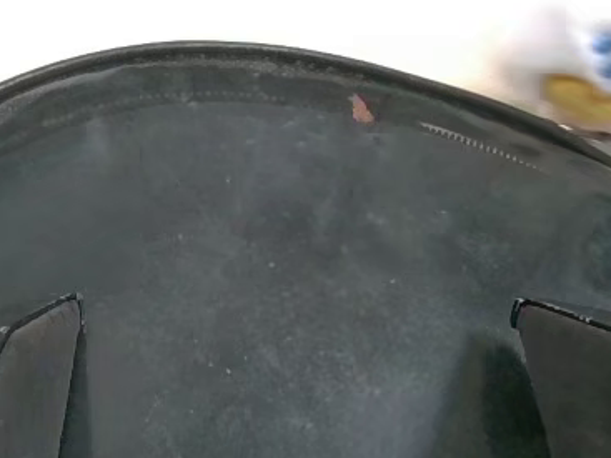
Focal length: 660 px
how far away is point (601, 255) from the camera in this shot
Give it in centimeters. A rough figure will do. 13 cm
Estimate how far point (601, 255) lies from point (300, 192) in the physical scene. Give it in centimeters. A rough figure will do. 6 cm
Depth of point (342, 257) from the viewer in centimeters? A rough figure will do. 12 cm
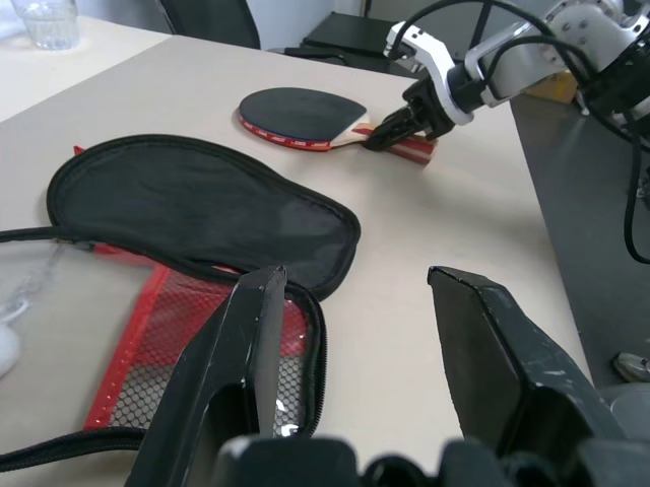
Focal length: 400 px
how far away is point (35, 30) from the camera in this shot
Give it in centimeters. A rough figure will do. 63 cm
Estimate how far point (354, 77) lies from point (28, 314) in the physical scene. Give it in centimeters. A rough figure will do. 59 cm
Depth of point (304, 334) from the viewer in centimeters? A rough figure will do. 25 cm
